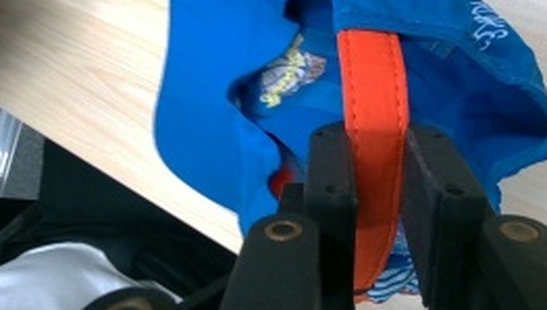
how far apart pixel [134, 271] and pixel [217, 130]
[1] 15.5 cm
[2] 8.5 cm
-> [1] 15.5 cm
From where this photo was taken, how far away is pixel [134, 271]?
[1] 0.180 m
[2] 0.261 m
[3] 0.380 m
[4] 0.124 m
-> [3] 0.380 m
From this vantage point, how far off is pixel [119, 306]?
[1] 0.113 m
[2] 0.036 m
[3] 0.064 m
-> [3] 0.064 m
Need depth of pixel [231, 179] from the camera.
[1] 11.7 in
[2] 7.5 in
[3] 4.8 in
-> [1] 11.7 in
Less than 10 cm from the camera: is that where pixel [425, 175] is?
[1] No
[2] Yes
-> [2] Yes
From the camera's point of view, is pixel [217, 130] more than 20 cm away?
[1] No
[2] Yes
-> [2] Yes
